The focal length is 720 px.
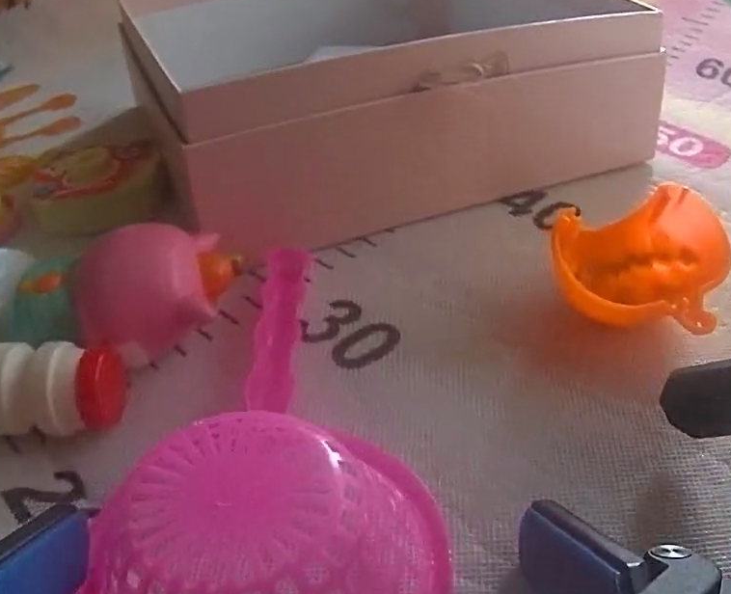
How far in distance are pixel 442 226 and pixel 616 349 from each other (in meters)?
0.085

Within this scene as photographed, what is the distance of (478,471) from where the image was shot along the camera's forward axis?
0.174 meters

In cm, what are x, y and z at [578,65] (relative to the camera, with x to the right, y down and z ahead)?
(8.1, -8.8, 25.6)

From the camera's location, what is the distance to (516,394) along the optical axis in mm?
194

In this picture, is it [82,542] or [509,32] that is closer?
[82,542]

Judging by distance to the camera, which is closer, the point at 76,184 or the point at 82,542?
the point at 82,542

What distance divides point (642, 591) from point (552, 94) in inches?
8.20

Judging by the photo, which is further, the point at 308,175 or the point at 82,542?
the point at 308,175

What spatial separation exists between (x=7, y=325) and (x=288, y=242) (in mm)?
99

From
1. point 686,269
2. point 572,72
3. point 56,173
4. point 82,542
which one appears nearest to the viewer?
point 82,542

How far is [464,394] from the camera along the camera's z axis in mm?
195

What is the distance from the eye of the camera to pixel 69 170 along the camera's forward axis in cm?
28.1

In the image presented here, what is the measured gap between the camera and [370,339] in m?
0.216

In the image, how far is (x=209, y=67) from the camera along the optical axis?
390mm

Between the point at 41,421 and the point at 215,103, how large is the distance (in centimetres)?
10.7

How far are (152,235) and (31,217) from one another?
122 millimetres

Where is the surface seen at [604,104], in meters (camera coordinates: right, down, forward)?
(0.096, -0.077, 0.271)

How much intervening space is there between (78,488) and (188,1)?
28.9cm

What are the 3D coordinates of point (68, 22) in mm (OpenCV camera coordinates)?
(-234, -225, 518)

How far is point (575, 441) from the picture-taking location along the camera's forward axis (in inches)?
7.06

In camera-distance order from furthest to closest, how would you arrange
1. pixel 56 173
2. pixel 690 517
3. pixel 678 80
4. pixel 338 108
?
pixel 678 80 → pixel 56 173 → pixel 338 108 → pixel 690 517

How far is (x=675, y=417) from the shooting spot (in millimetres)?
168

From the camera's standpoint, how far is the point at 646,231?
0.214m
